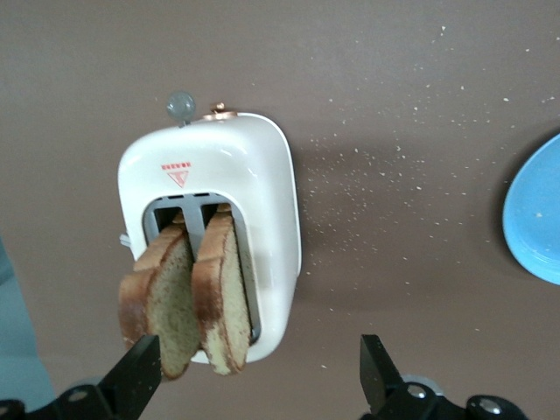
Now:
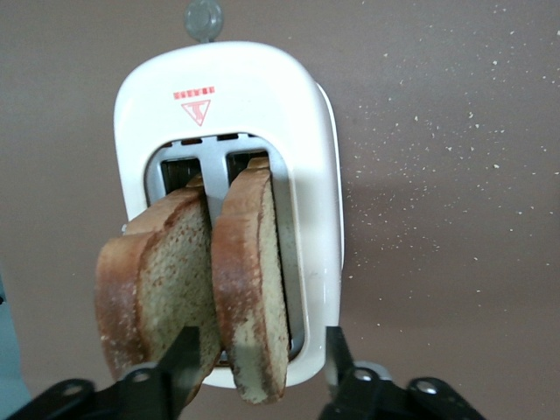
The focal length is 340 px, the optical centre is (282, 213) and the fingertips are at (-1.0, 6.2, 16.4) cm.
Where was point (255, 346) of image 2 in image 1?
[220, 342]
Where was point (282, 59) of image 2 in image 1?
[239, 141]
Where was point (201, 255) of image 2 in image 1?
[186, 274]
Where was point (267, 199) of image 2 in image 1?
[229, 240]
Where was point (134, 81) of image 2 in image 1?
[132, 155]
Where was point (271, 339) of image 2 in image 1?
[232, 336]
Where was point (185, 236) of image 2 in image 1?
[174, 265]
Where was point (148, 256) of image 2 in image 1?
[151, 286]
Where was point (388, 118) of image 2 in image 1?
[334, 150]
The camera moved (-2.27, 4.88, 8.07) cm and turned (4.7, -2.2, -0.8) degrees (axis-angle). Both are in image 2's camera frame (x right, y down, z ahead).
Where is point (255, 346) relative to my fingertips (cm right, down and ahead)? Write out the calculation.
Match in image 1: (220, 342)
Lens distortion: small
Without the rotation = (220, 342) rotated by (-4.7, 2.2, 0.8) degrees = (229, 373)
Disparity in y = 373 − 346 = 27 px
Pixels from centre = 373 − 213 = 160 px
Depth = (focal length × move down − pixels from centre × move ahead) ÷ disparity = (340 × 4.88 − 160 × 8.07) ÷ 27 = (1659.2 − 1291.2) ÷ 27 = 368 ÷ 27 = 13.6 cm
Right of the camera = (x − centre x) × depth ÷ focal length = (255 − 282) × 13.6 ÷ 340 = -1.1 cm
Down from the camera = (y − centre y) × depth ÷ focal length = (346 − 213) × 13.6 ÷ 340 = 5.3 cm
From the fingertips = (right, down, depth) − fingertips = (-1.1, 5.3, 13.6) − (-1.0, 6.2, 16.4) = (-0.1, -0.9, -2.8) cm
Between the fingers? maybe
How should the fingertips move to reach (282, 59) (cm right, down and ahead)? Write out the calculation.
Match in image 1: (239, 141)
Lens distortion: small
Without the rotation = (239, 141) rotated by (-4.7, 2.2, 0.8) degrees = (254, 169)
Disparity in y = 169 − 59 = 110 px
Pixels from centre = 169 − 213 = -44 px
Depth = (focal length × move down − pixels from centre × move ahead) ÷ disparity = (340 × 4.88 − (-44) × 8.07) ÷ 110 = (1659.2 − (-355.08)) ÷ 110 = 2014.28 ÷ 110 = 18.3 cm
Right of the camera = (x − centre x) × depth ÷ focal length = (282 − 282) × 18.3 ÷ 340 = 0.0 cm
Down from the camera = (y − centre y) × depth ÷ focal length = (59 − 213) × 18.3 ÷ 340 = -8.3 cm
From the fingertips = (right, down, depth) − fingertips = (0.0, -8.3, 18.3) − (-1.0, 6.2, 16.4) = (1.0, -14.5, 1.9) cm
Between the fingers? no
